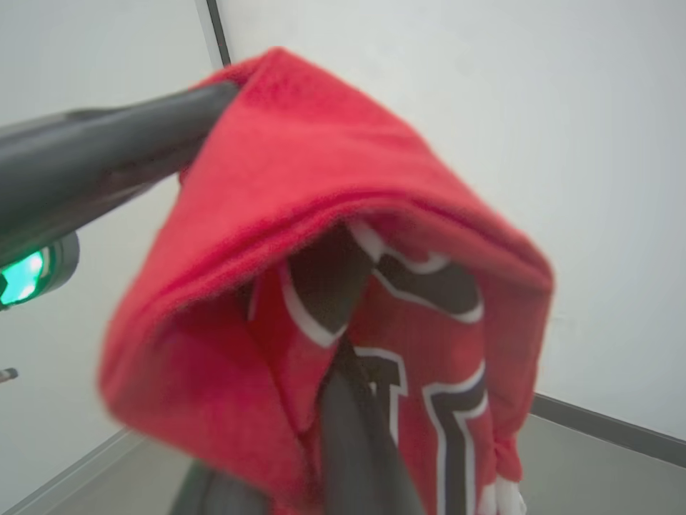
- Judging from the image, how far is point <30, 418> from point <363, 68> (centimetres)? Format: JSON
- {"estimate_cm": 86.8}
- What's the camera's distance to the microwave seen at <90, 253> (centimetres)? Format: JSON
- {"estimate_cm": null}
